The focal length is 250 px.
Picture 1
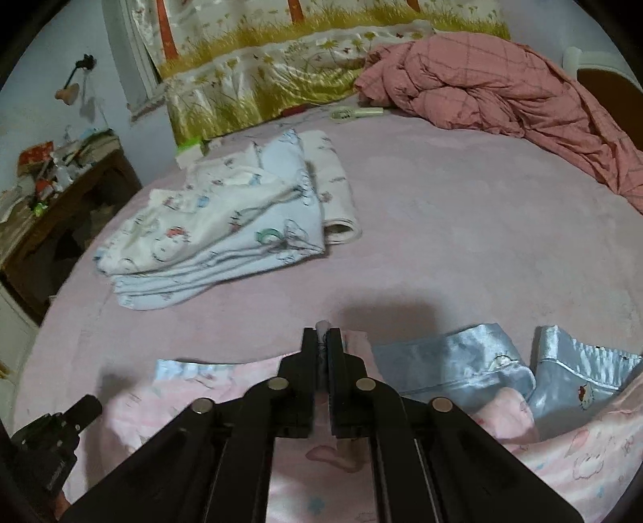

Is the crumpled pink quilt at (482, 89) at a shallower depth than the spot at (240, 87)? yes
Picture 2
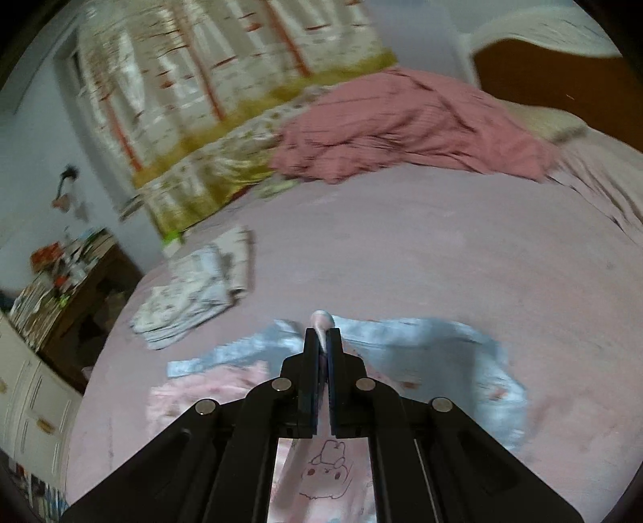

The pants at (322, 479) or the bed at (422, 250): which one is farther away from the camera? the bed
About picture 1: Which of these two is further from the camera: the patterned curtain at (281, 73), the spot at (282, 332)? the patterned curtain at (281, 73)
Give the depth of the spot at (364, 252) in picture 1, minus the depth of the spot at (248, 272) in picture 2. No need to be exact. -33 centimeters
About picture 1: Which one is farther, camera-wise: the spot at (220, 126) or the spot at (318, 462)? the spot at (220, 126)
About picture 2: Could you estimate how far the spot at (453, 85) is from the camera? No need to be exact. about 53 centimeters
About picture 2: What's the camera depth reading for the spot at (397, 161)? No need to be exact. about 71 centimeters
